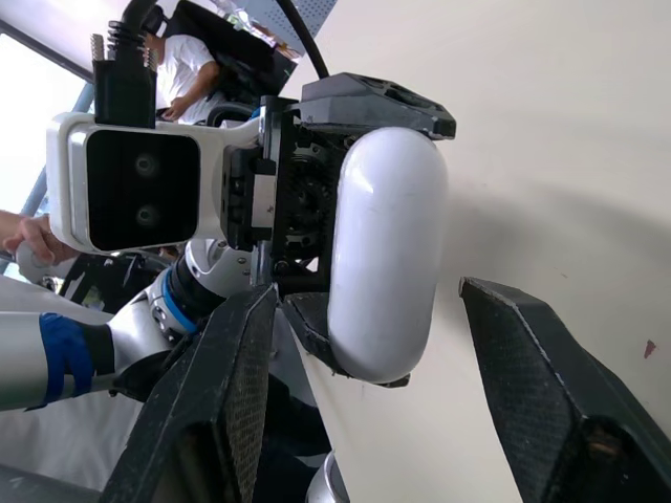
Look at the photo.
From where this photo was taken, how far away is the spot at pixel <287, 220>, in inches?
About 6.1 in
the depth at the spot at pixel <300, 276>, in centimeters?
About 15.9 cm
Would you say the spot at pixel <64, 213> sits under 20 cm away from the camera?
Yes
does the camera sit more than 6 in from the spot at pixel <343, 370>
No
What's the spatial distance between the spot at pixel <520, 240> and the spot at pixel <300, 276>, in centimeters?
About 12.1 cm
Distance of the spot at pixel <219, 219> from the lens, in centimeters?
About 16.7 cm
